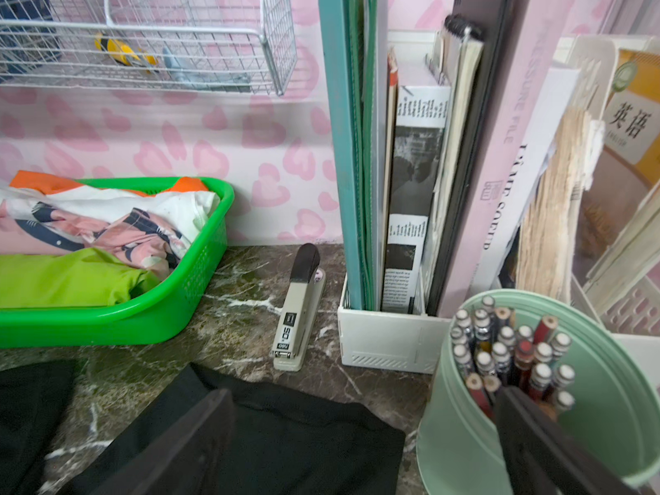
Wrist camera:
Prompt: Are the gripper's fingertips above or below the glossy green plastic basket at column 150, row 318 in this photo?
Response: Below.

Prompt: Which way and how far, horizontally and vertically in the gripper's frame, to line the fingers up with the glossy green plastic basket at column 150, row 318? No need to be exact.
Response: 0.23 meters left, then 0.11 meters down.

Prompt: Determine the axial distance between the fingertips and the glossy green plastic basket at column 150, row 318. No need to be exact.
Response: About 0.17 meters.

